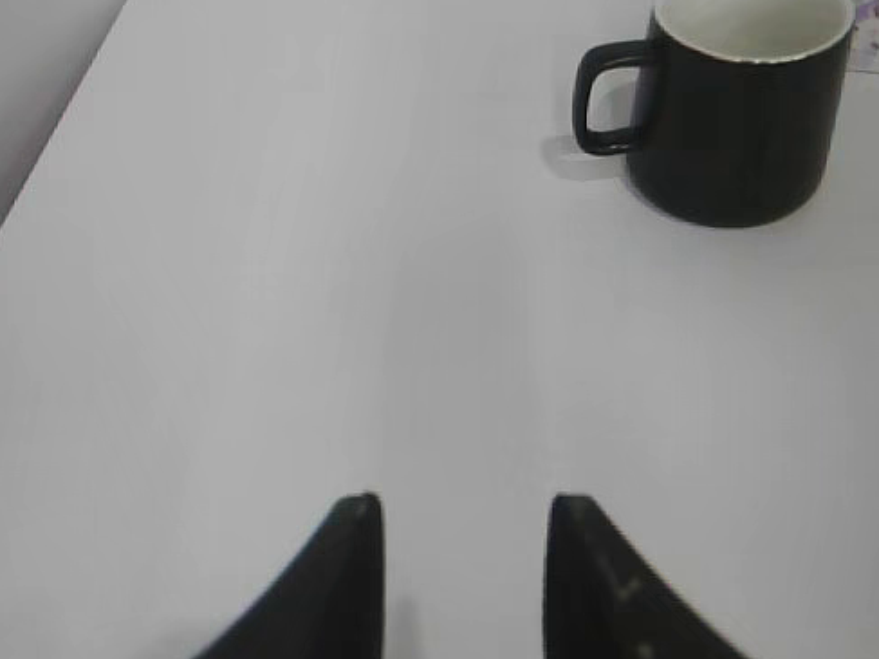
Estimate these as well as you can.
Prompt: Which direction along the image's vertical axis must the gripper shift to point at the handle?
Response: up

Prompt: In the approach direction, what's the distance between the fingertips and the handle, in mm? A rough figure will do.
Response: around 293 millimetres

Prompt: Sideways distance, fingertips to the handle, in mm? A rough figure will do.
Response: 71 millimetres right

